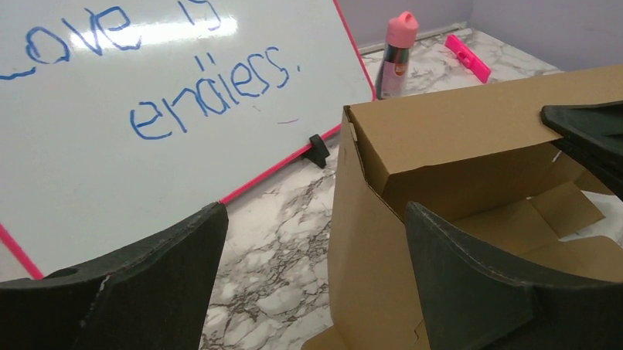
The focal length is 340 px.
With sorted(objs, key=lambda o: -o.x), would the cardboard at (449, 149) appear before or after a detection at the image's centre column? Answer: before
If the two vertical halves of the frame changed places, would the part of the cardboard at (449, 149) be found to the right of the centre line? Answer: no
